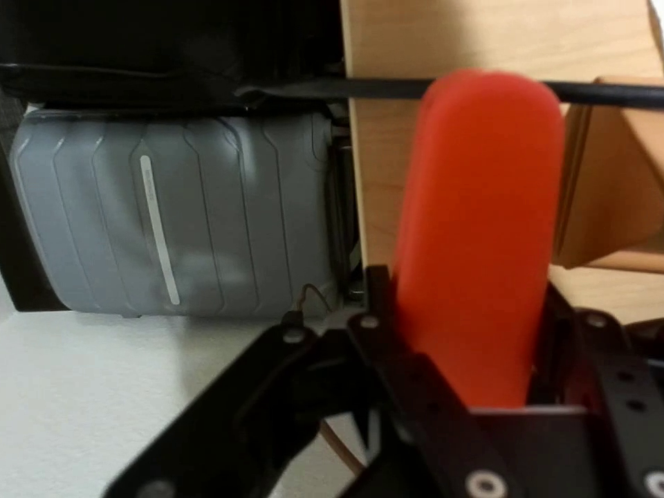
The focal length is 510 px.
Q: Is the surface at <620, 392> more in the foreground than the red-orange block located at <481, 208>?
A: yep
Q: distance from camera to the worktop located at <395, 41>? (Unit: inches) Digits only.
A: 6.5
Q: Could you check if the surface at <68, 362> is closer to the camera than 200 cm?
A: yep
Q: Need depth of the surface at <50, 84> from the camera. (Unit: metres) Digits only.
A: 0.760
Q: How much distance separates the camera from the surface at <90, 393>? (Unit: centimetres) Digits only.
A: 83.6
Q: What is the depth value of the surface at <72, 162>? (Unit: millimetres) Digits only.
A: 819
